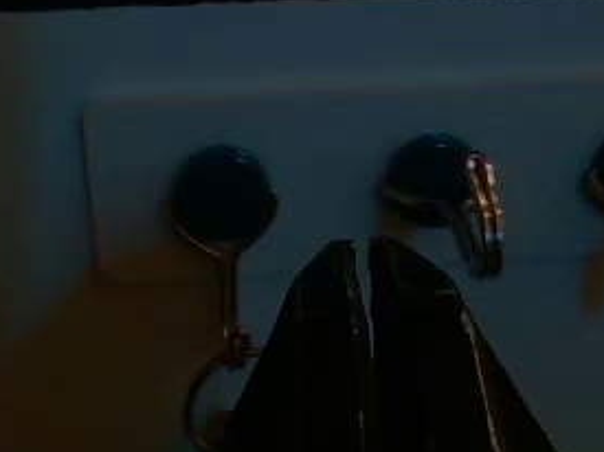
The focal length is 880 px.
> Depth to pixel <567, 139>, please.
around 15.4 cm
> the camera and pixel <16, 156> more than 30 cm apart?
no
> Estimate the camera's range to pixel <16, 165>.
around 14.6 cm
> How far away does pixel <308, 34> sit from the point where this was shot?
around 14.6 cm
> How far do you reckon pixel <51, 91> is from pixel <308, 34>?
around 4.4 cm
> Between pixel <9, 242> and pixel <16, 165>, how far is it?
around 1.3 cm
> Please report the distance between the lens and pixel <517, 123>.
around 15.2 cm
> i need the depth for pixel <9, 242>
around 15.0 cm
